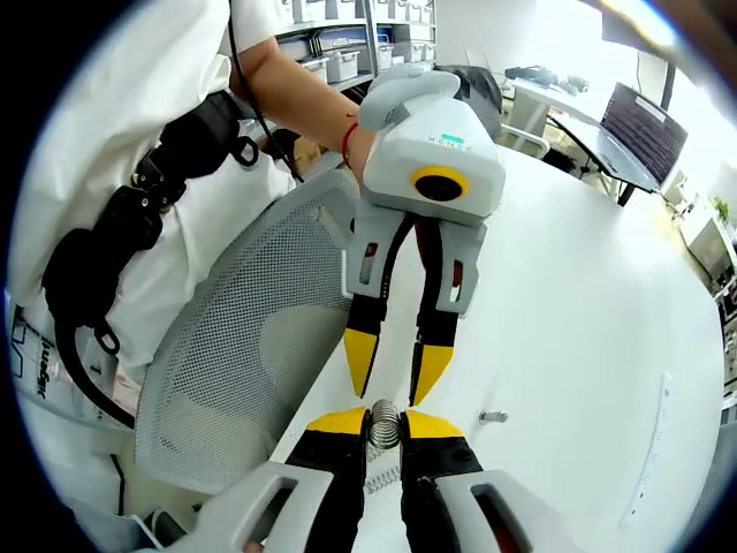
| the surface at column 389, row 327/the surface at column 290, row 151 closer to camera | The surface at column 389, row 327 |
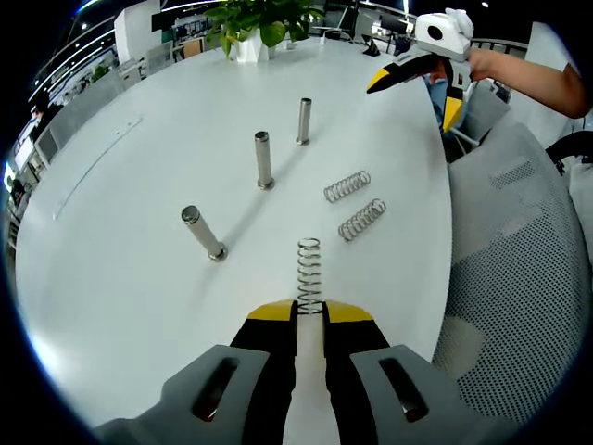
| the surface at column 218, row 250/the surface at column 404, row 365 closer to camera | The surface at column 404, row 365 |
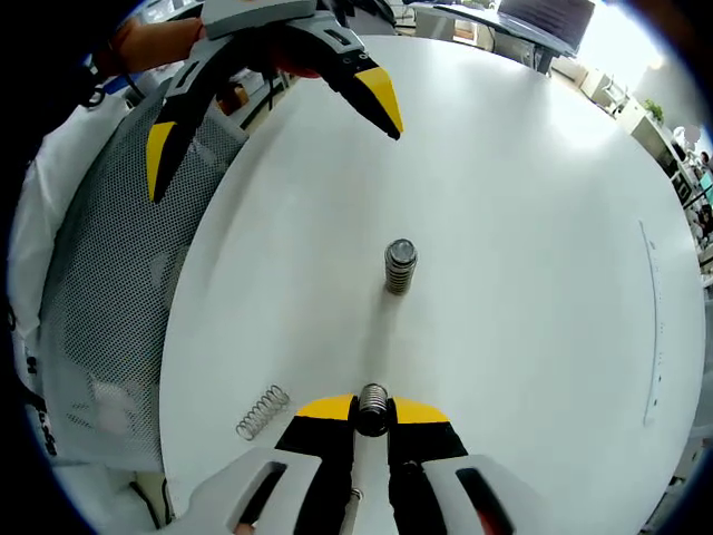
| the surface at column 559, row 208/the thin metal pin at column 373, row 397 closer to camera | The thin metal pin at column 373, row 397 |
